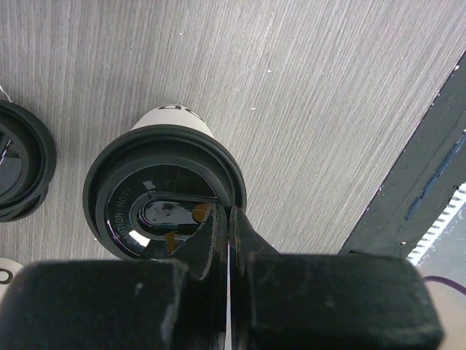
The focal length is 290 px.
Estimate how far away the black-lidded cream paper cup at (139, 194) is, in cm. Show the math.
Physical size ~ 8.2 cm
Edge pixels: (89, 225), (220, 145)
Size in pixels = sqrt((220 - 89)**2 + (225 - 145)**2) = 153 px
Distance from the camera = focal length * physical size / size in pixels = 290 * 8.2 / 153 = 15.5 cm
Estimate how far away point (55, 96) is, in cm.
22.9
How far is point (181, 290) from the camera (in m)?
0.04
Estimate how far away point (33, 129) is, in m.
0.22
